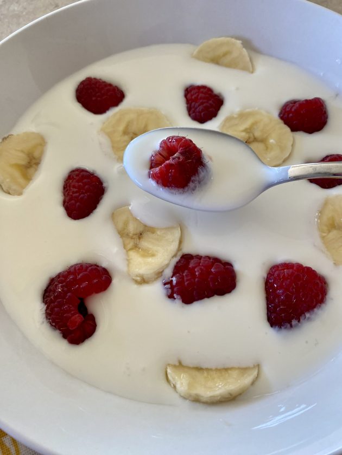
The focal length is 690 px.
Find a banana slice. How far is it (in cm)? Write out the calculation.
Location: (210, 382)
Opposite edges: (169, 382), (254, 381)
Apparent span = sqrt((254 - 169)**2 + (382 - 381)**2) = 85 px
True span ~ 2.8 cm
Depth = focal length * true span / apparent span = 690 * 2.8 / 85 = 22.7 cm
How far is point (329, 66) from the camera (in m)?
0.278
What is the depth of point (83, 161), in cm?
26.2
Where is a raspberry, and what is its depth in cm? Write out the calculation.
Location: (73, 300)
Opposite edges: (63, 337), (85, 263)
Apparent span = sqrt((85 - 63)**2 + (337 - 263)**2) = 77 px
True span ~ 2.6 cm
Depth = focal length * true span / apparent span = 690 * 2.6 / 77 = 23.3 cm
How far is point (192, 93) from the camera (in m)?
0.272
